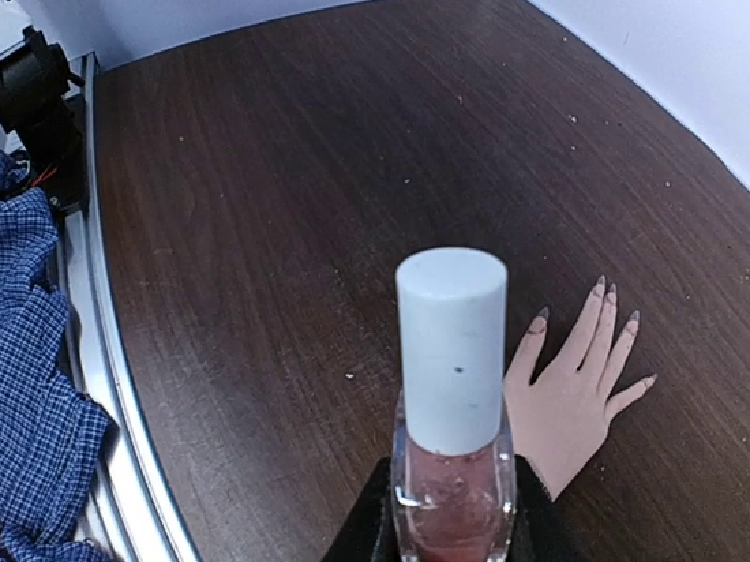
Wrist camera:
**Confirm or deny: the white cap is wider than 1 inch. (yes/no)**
No.

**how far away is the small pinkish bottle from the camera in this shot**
Roughly 2.7 inches.

